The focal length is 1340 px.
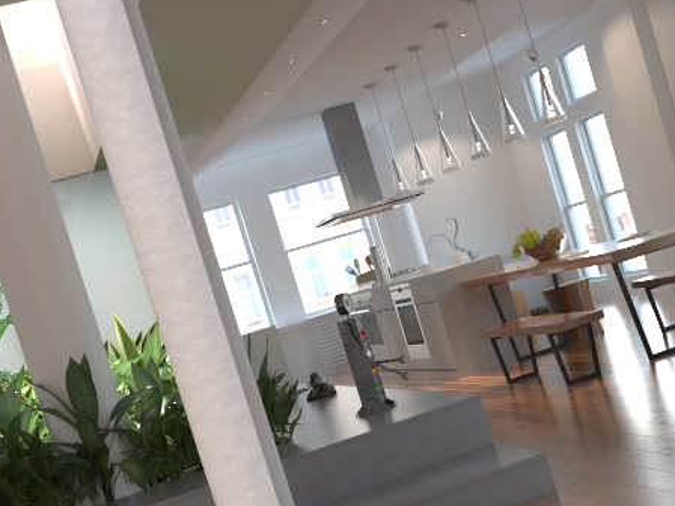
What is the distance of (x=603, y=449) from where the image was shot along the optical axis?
545cm

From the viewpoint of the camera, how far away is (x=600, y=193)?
13.2 meters

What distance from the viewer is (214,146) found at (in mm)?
11282

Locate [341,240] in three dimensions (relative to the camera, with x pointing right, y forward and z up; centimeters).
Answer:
(5, 1524, 14)

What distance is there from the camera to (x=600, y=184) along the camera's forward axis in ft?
43.5

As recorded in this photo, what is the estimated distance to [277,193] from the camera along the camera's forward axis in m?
15.2

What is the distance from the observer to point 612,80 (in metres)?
11.9

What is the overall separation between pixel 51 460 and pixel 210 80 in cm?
271

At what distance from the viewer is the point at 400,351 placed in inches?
463

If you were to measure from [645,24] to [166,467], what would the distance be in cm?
700

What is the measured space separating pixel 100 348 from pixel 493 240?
31.0ft

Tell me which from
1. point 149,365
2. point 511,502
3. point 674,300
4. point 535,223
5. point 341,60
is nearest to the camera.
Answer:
point 511,502

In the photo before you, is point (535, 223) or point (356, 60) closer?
point (356, 60)

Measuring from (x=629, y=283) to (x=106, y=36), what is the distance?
1159cm

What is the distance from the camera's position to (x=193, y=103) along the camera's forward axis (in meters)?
8.33

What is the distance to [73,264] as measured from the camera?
19.5 ft

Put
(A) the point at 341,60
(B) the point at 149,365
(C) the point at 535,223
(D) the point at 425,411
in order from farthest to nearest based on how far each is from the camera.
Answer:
(C) the point at 535,223
(A) the point at 341,60
(B) the point at 149,365
(D) the point at 425,411

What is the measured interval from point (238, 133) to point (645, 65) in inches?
138

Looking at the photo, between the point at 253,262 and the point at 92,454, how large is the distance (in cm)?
932

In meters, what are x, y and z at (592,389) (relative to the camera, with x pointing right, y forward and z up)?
(1.42, 7.34, -0.76)

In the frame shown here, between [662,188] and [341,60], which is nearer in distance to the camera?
[341,60]

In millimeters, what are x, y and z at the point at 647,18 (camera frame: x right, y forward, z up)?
(2624, 11262, 1991)

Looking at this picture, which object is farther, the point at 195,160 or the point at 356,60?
the point at 195,160
